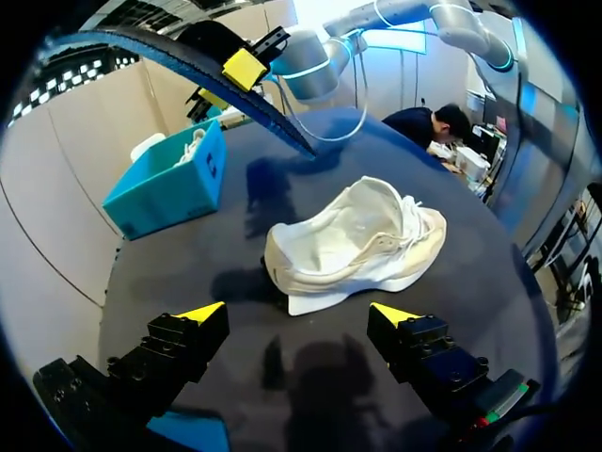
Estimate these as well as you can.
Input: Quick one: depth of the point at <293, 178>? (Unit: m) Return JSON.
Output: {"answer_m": 0.476}
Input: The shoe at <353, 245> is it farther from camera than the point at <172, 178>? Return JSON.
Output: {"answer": false}
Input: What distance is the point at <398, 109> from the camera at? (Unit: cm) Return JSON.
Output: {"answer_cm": 183.4}
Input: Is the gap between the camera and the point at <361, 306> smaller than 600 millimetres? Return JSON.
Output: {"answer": true}
